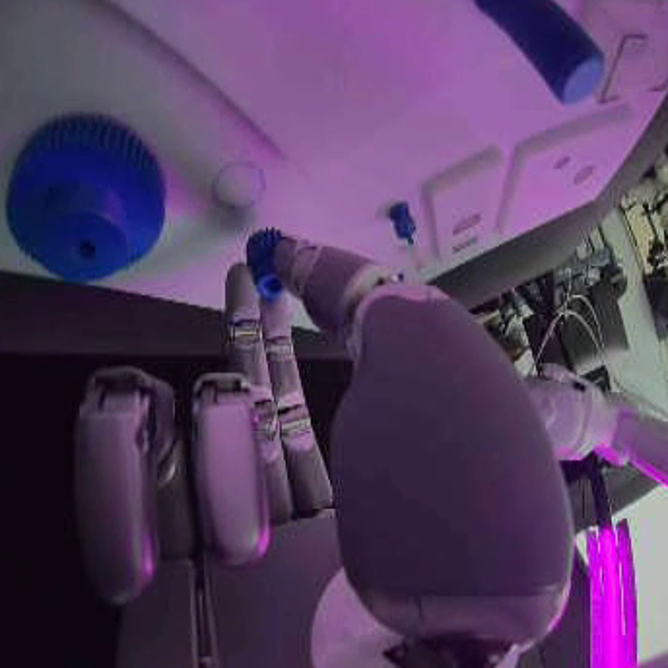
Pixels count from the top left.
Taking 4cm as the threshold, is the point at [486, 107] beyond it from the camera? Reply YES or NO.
YES.

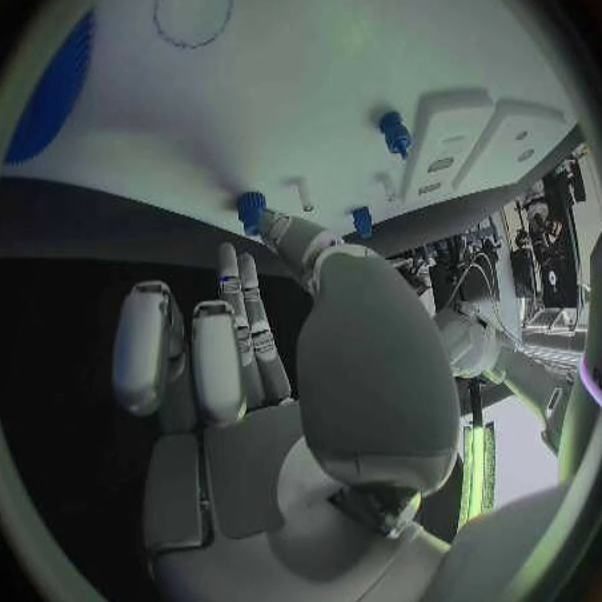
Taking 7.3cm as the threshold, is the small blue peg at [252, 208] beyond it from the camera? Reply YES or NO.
YES.

